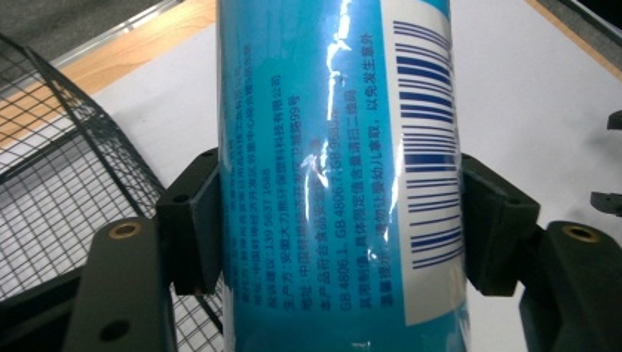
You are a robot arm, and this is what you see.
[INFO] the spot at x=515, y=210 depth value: 2.8 inches
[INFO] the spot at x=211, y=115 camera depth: 12.0 inches
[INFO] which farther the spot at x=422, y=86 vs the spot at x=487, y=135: The spot at x=487, y=135
